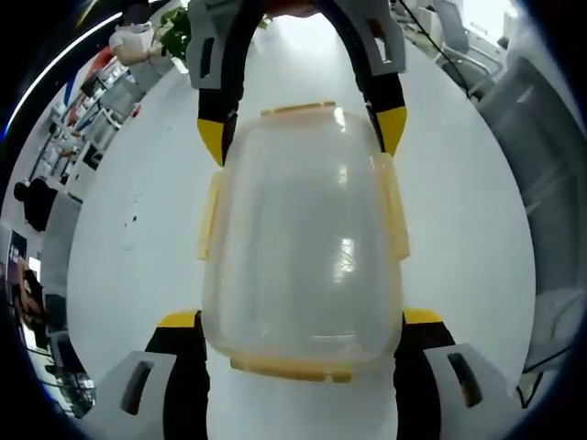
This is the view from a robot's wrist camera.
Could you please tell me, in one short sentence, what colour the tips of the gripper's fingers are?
The tips of the gripper's fingers are yellow.
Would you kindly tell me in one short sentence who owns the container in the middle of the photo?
I'm sorry, but I can't tell who owns the container from this photo.
The point at x=424, y=166 vs the white round table at x=138, y=257: is the first one nearer the camera?
Yes
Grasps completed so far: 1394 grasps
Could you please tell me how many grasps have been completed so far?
1394 grasps
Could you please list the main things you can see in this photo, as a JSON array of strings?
["plastic container", "white table", "gripper fingers with yellow tips", "green plant", "chairs", "person"]
